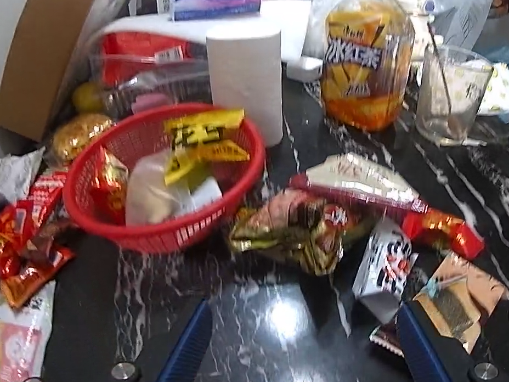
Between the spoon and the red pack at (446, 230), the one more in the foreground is the red pack.
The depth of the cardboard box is 28.2 cm.
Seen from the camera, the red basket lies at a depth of 22.0 cm.
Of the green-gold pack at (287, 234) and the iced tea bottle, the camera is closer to the green-gold pack.
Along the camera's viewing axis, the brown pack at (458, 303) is 21.1 cm out.
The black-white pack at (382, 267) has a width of 3.4 cm.
